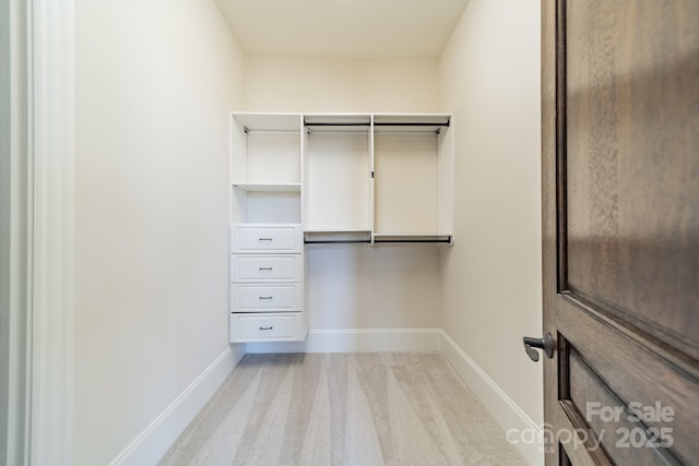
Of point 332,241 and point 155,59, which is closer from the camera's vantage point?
point 155,59

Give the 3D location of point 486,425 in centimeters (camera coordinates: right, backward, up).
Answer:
(74, -162, -104)

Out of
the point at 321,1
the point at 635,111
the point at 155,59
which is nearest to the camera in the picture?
the point at 635,111

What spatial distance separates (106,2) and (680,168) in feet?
5.40

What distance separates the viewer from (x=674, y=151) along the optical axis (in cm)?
38

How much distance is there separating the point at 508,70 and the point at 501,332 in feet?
4.38

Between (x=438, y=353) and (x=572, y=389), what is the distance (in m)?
2.08

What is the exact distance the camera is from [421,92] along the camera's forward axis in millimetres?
2643

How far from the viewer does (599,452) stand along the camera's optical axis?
0.53m

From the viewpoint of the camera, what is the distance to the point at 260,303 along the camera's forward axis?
226 cm

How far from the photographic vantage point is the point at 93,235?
1032 millimetres

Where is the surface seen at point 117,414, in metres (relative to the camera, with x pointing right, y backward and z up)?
(-0.88, -1.14, -0.69)

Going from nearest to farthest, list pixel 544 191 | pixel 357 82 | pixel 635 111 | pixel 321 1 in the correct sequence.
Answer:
pixel 635 111 < pixel 544 191 < pixel 321 1 < pixel 357 82

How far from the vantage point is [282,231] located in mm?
2256

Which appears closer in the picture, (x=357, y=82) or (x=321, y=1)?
(x=321, y=1)

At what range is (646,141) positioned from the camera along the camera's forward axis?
1.39 feet

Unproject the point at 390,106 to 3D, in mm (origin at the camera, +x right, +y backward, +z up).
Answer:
(360, -2639, 1113)

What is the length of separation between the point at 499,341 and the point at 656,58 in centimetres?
151

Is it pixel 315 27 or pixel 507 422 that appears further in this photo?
pixel 315 27

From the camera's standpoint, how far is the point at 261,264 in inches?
88.9

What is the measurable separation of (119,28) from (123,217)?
0.72 meters

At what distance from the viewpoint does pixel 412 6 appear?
203 centimetres

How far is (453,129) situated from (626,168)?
1.98 m
